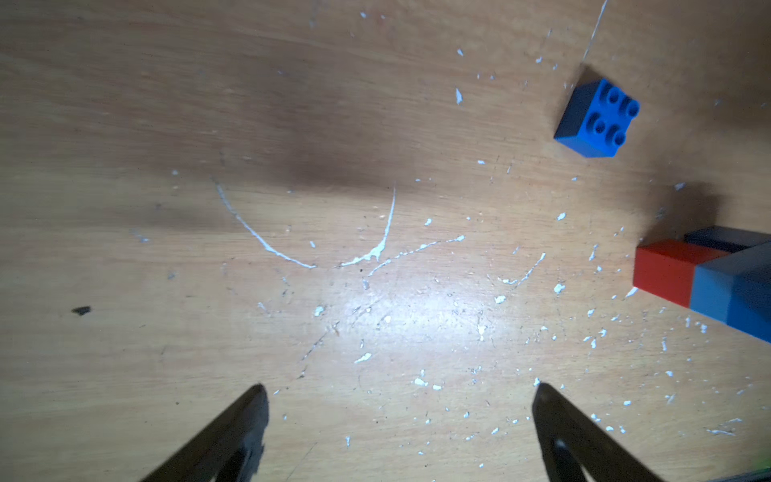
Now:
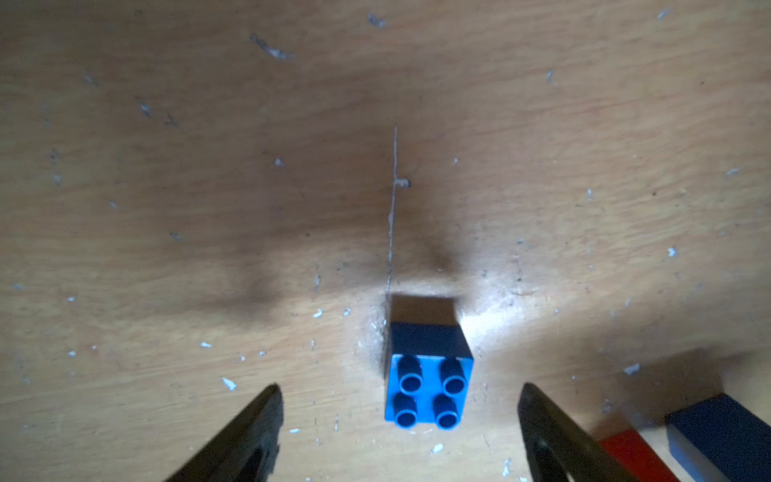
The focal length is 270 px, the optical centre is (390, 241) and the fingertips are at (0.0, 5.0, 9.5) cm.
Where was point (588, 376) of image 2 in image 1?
[658, 183]
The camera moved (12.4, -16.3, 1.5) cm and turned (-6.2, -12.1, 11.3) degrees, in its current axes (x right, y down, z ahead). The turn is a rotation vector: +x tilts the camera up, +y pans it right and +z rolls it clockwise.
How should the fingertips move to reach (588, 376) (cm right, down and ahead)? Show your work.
In image 1: (658, 183)
Lens distortion: small
Corrected for the turn = (658, 183) rotated by (6.2, 12.1, -11.3) degrees = (795, 51)
Disparity in y = 51 - 376 = -325 px
Pixels from centre = 51 - 241 = -190 px
Depth = (focal length × move down - pixels from centre × move ahead) / disparity = (270 × (-16.3) - (-190) × 1.5) / (-325) = (-4401 - (-285)) / (-325) = -4116 / (-325) = 12.7 cm
Right of the camera ≈ 9.3 cm
Down from the camera ≈ 5.9 cm
From the fingertips = (right, down, depth) - fingertips = (9.3, 5.9, 12.7) - (0.0, 5.0, 9.5) = (9.3, 0.9, 3.2) cm
Would closing now pinch that exact spot? no
